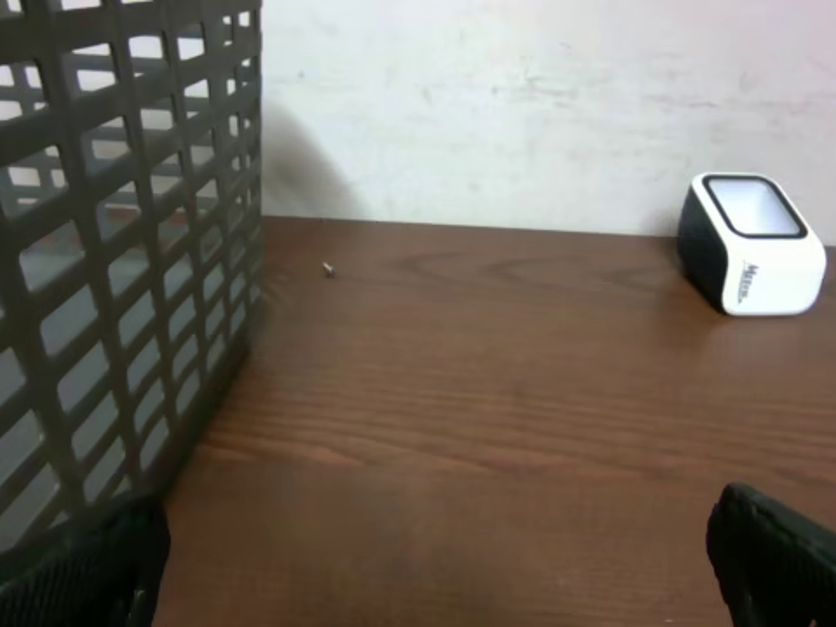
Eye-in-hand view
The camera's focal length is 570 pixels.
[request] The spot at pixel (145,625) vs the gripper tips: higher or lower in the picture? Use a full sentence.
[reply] In the picture, the spot at pixel (145,625) appears lower than the gripper tips.
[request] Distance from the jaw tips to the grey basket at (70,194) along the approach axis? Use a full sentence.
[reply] In the gripper's forward direction, the gap from the tips to the grey basket measures 9.2 cm.
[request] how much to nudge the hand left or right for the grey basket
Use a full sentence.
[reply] The left/right displacement of the grey basket relative to the tool tip is 10.7 cm to the left.
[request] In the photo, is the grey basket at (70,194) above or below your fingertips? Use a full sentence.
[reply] The grey basket at (70,194) appears above the fingertips in the photo.
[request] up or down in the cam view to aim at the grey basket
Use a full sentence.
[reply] In the gripper's camera frame, the direction toward the grey basket is up.
